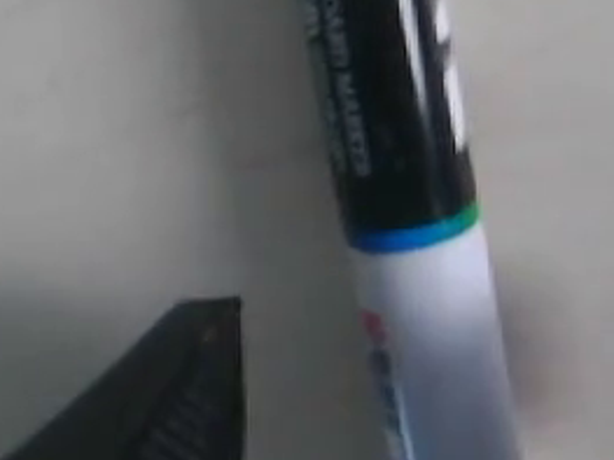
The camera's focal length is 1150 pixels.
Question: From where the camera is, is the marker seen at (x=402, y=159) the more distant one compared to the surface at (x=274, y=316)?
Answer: No

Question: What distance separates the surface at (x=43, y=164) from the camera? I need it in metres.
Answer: 0.138 metres

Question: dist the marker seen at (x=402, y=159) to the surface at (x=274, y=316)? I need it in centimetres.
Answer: 3.3 centimetres

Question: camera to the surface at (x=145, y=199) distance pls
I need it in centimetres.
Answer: 13.8 centimetres

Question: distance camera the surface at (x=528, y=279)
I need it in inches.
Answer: 5.3 inches

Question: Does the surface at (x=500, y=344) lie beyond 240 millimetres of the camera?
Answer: No

